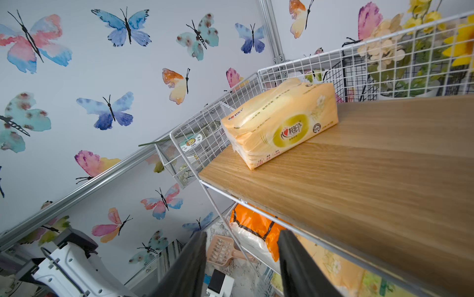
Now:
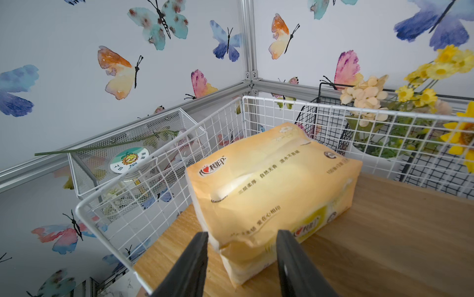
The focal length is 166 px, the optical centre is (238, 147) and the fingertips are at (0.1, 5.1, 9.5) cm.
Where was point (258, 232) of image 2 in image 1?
[257, 130]
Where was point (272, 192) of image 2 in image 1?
[268, 113]
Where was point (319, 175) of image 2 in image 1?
[297, 96]
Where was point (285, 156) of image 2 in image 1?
[279, 94]
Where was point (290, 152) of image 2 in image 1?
[283, 92]
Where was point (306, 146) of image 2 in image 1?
[295, 85]
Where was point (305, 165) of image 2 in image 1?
[290, 95]
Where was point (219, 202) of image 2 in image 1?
[239, 128]
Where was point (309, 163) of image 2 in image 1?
[293, 93]
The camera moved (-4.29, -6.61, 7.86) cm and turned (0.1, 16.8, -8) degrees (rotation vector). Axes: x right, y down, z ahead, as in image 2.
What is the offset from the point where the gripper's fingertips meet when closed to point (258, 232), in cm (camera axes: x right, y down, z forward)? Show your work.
Same point in image 1: (257, 130)
Lens distortion: small, but non-square pixels can throw off triangulation
Depth by eye: about 10.0 cm
Right of the camera: about 1.2 cm
Down from the camera: about 4.8 cm
Offset = (right, down, depth) - fingertips = (1.2, 4.8, 10.0) - (0.1, 5.1, 9.5) = (1.1, -0.3, 0.5) cm
If I closed now, would that point be between the fingertips? maybe
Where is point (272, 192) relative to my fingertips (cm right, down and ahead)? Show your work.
Same point in image 1: (268, 113)
Lens distortion: small, but non-square pixels can throw off triangulation
Depth by eye: about 11.7 cm
Right of the camera: about 2.4 cm
Down from the camera: about 3.0 cm
Offset = (right, down, depth) - fingertips = (2.4, 3.0, 11.7) - (0.1, 5.1, 9.5) = (2.3, -2.1, 2.2) cm
If I closed now, would that point be between the fingertips? no
